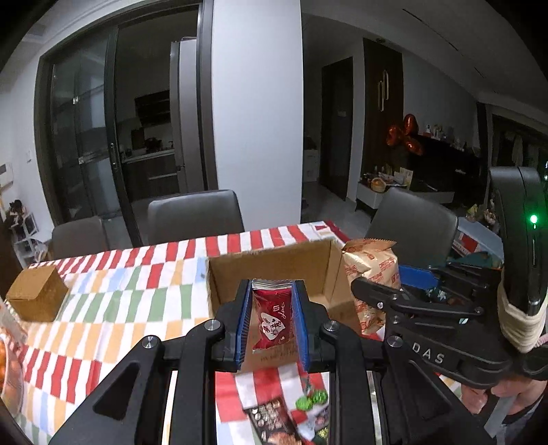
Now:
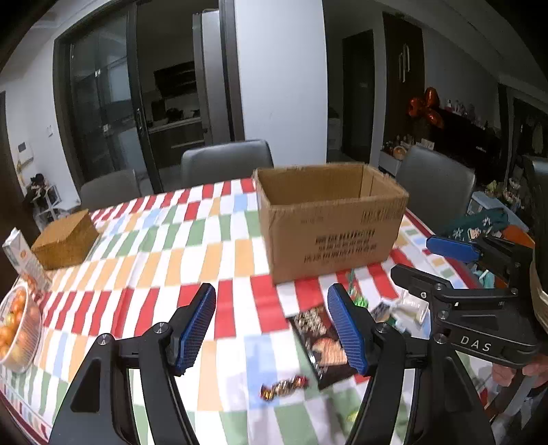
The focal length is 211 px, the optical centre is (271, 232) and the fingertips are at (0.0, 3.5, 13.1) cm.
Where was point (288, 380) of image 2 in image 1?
out of view
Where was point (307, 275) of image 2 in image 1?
[266, 365]
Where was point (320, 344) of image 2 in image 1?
[275, 438]
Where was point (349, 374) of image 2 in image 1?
out of view
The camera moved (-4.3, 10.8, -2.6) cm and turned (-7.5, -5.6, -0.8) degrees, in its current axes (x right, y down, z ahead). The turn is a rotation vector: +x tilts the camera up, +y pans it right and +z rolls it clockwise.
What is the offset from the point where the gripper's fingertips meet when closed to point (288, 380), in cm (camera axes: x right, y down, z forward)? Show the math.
Same point in image 1: out of view, so can't triangulate
Estimated depth ≈ 21.2 cm
Right of the camera ≈ 2.1 cm
Down from the camera ≈ 18.1 cm
Offset = (right, down, depth) − fingertips = (2.1, 18.1, 21.2) − (0.0, 3.5, 13.1) = (2.1, 14.6, 8.1) cm
If I closed now, would that point be between the fingertips? no
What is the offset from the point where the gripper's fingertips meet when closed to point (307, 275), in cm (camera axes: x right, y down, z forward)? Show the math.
Same point in image 1: (266, 365)
Lens distortion: too large to triangulate
Estimated depth ≈ 34.5 cm
Right of the camera = (x − centre x) × depth / focal length = (307 − 271) × 34.5 / 211 = 5.9 cm
Down from the camera = (y − centre y) × depth / focal length = (275 − 232) × 34.5 / 211 = 7.0 cm
Offset = (right, down, depth) − fingertips = (5.9, 7.0, 34.5) − (0.0, 3.5, 13.1) = (5.9, 3.5, 21.4) cm
If I closed now, would that point be between the fingertips? no
